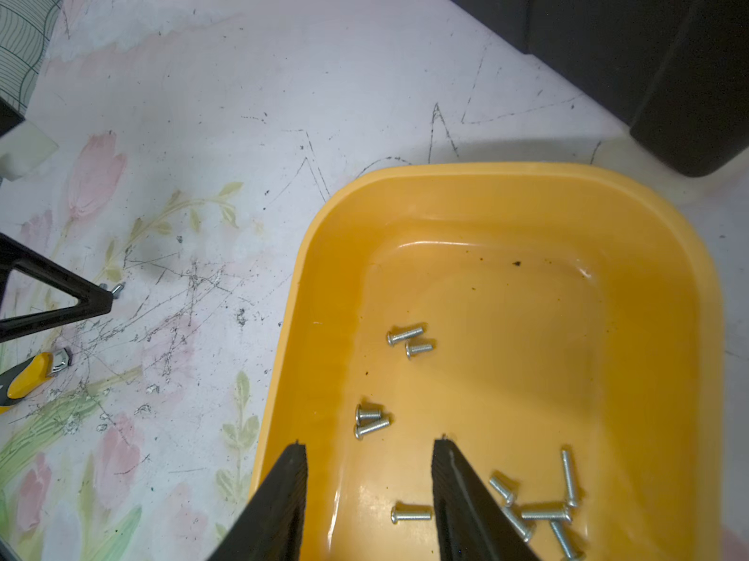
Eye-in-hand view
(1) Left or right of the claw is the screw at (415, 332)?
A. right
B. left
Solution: A.
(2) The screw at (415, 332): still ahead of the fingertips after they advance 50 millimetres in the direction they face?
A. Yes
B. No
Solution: A.
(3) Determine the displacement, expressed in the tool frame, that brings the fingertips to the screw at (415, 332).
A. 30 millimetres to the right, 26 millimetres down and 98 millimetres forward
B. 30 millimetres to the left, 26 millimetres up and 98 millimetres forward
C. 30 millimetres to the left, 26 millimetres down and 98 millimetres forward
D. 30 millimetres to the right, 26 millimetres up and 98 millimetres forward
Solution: A.
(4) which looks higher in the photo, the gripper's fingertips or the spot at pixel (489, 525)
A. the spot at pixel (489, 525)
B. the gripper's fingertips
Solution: B.
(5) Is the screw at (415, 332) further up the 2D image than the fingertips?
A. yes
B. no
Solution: A.
